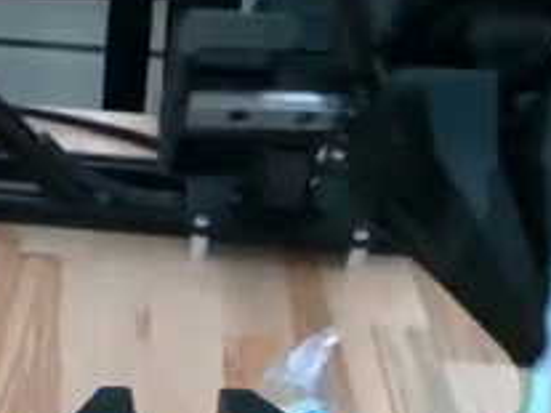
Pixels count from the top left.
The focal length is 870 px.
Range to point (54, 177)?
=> 579 mm
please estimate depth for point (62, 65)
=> 2780 mm
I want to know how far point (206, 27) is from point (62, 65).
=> 2657 mm
